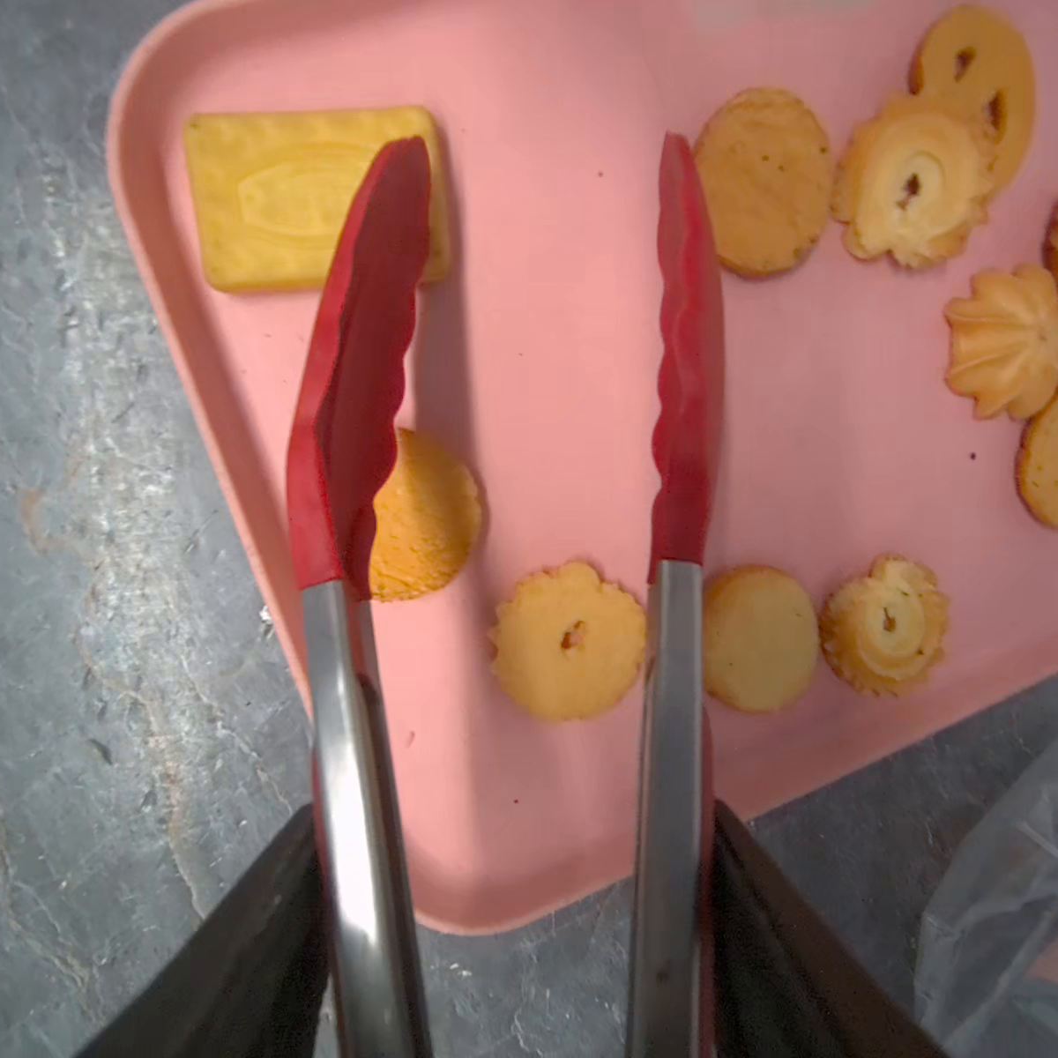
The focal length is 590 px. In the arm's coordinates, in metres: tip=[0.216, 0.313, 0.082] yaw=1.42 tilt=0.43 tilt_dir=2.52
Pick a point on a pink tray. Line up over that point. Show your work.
Pink tray: at (860, 460)
Going straight down, the gripper lands at: (467, 689)
Error right in the image ≈ 0.116 m
Error up in the image ≈ 0.059 m
Image right, in the arm's axes = (cos(yaw), sin(yaw)) = (cos(1.42), sin(1.42)) = (0.150, 0.989)
Image up, in the arm's axes = (-sin(yaw), cos(yaw)) = (-0.989, 0.150)
Move = error right × image right + error up × image up = 0.116 × (0.150, 0.989) + 0.059 × (-0.989, 0.150) = (-0.041, 0.124) m
Target = tip + move = (0.216, 0.313) + (-0.041, 0.124) = (0.175, 0.437) m
Distance to move = √((-0.041)² + 0.124²) = 0.131 m
Lined up to begin with (within 0.02 m)? 0.131 ≥ 0.02, so no
